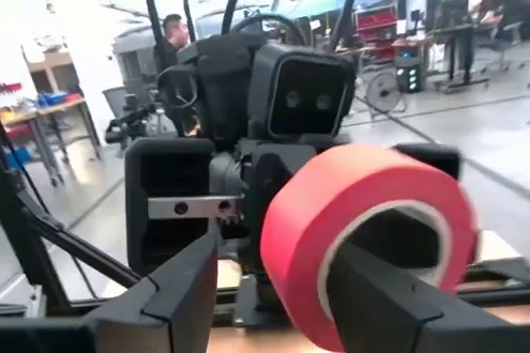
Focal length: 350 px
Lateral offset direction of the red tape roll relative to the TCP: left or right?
right
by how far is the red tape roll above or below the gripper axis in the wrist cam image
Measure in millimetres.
up 26 mm
